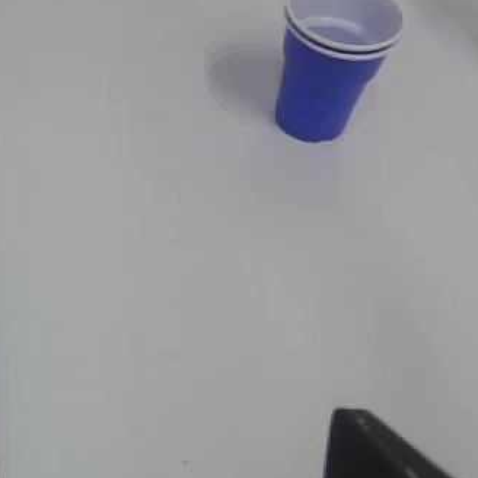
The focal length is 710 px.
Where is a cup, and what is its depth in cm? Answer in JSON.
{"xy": [344, 24], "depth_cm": 49.0}
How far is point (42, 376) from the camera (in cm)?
38.1
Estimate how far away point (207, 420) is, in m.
0.37
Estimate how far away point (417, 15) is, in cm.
59.6
